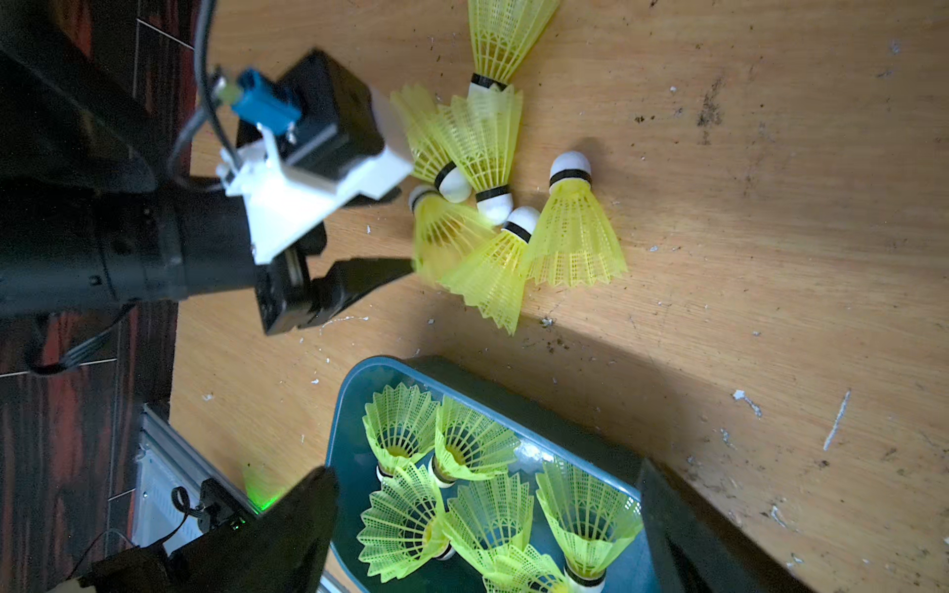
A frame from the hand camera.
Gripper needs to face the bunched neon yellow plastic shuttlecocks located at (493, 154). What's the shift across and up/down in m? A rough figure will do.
right: 0.01 metres, then up: 0.07 metres
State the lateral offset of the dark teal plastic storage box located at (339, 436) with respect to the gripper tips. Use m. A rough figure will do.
left: 0.11 metres
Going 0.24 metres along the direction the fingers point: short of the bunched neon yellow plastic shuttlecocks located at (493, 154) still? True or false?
false
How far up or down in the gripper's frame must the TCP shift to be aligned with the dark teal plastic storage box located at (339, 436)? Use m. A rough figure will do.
down: 0.12 metres
